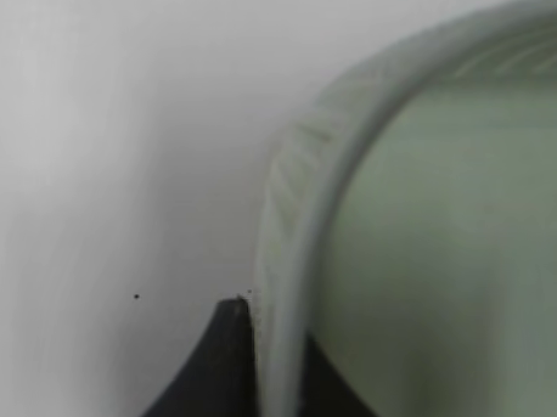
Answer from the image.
**Question:** What distance separates pixel (13,78) from the camera, in inches? Say it as you would aloud.
**Answer:** Eight inches

**Question:** Which is nearer to us in this shot, pixel (321,97) or pixel (408,148)?
**Answer:** Pixel (408,148)

**Question:** Is distance camera to pixel (35,117) smaller than 12 inches?
**Answer:** Yes

**Question:** Checking: how far is pixel (192,24) from my camera right now, in inches? Say it as you would aloud.
**Answer:** Eight inches

**Question:** If I drew a straight line from pixel (321,97) to pixel (192,24), how long would it be, in inches? Say it as you would aloud.
**Answer:** Two inches

**Question:** Distance, pixel (35,117) to pixel (335,327), in inches? Say it as you would aloud.
**Answer:** Five inches

